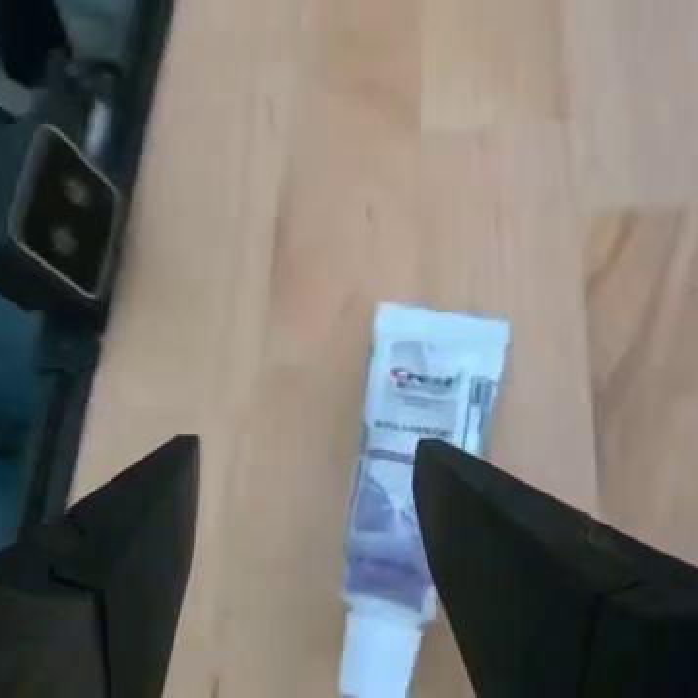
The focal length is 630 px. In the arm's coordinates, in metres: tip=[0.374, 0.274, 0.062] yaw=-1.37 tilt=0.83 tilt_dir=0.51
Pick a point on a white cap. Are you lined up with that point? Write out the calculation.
White cap: pixel (379, 640)
Spot straight below the gripper: (367, 507)
Offset right in the image ~ 0.001 m
Offset up in the image ~ -0.030 m
Image right, in the arm's axes = (cos(yaw), sin(yaw)) = (cos(-1.37), sin(-1.37)) = (0.199, -0.980)
Image up, in the arm's axes = (-sin(yaw), cos(yaw)) = (0.980, 0.199)
Move = offset right * image right + offset up * image up = 0.001 * (0.199, -0.980) + (-0.030) * (0.980, 0.199) = (-0.029, -0.007) m
New position = tip + move = (0.374, 0.274) + (-0.029, -0.007) = (0.345, 0.267) m
Distance to move = sqrt((-0.029)**2 + (-0.007)**2) = 0.030 m
Lined up (within 0.02 m)? 0.030 >= 0.02, so no
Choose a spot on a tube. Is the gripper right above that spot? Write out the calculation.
Tube: pixel (441, 349)
Spot straight below the gripper: (367, 507)
Offset right in the image ~ 0.021 m
Offset up in the image ~ 0.044 m
Image right, in the arm's axes = (cos(yaw), sin(yaw)) = (cos(-1.37), sin(-1.37)) = (0.199, -0.980)
Image up, in the arm's axes = (-sin(yaw), cos(yaw)) = (0.980, 0.199)
Move = offset right * image right + offset up * image up = 0.021 * (0.199, -0.980) + 0.044 * (0.980, 0.199) = (0.047, -0.012) m
New position = tip + move = (0.374, 0.274) + (0.047, -0.012) = (0.421, 0.262) m
Distance to move = sqrt(0.047**2 + (-0.012)**2) = 0.049 m
Lined up (within 0.02 m)? 0.049 >= 0.02, so no
